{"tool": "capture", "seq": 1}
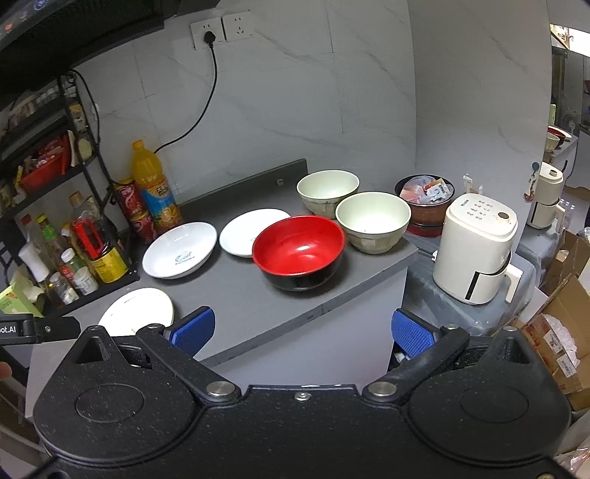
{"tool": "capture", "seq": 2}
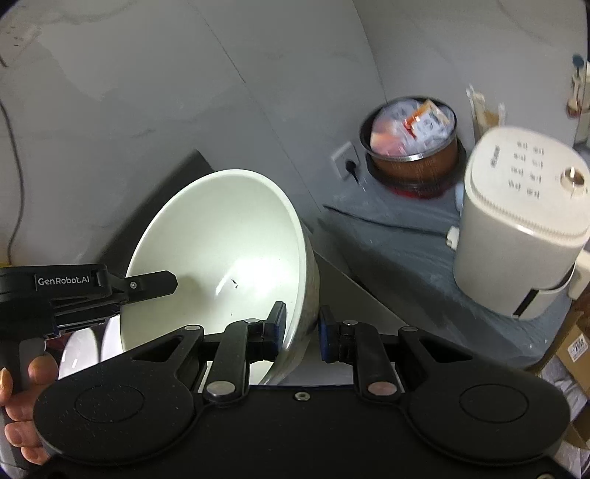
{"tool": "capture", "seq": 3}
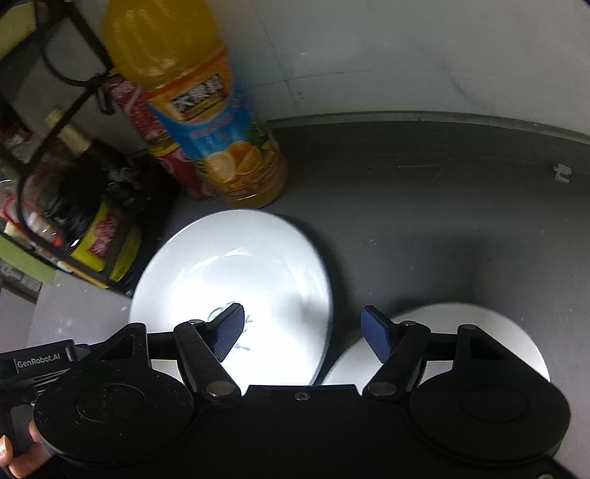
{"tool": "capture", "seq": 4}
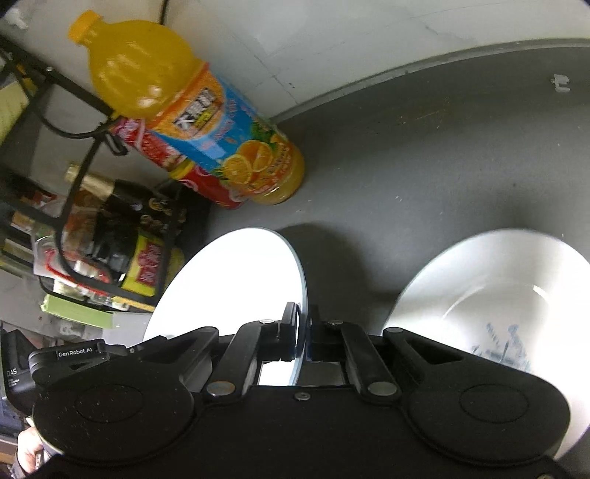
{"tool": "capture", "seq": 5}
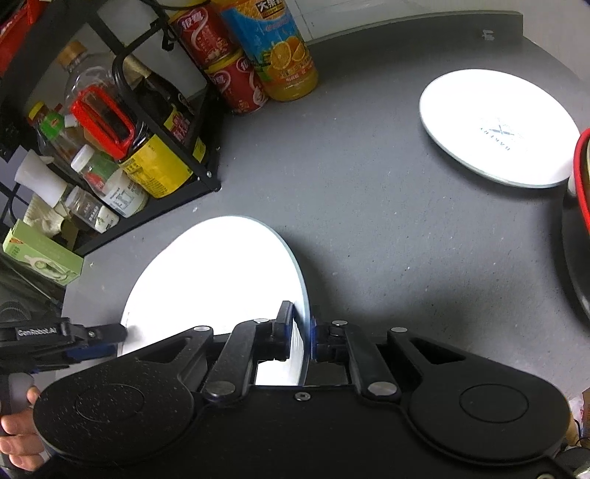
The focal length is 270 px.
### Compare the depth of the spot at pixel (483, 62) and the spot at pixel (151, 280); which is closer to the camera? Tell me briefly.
The spot at pixel (151, 280).

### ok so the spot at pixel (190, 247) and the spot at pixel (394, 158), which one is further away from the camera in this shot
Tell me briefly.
The spot at pixel (394, 158).

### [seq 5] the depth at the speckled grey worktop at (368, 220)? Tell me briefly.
8.7 inches from the camera.

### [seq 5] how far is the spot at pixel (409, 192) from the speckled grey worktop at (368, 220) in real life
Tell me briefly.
Estimated: 1.8 inches.

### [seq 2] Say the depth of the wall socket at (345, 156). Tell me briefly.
28.4 inches.

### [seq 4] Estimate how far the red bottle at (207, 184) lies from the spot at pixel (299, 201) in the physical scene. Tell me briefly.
Somewhere around 4.2 inches.

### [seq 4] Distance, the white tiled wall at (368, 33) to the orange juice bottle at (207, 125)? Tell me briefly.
I'd say 6.3 inches.

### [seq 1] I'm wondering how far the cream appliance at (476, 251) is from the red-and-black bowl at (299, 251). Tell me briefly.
Around 15.9 inches.

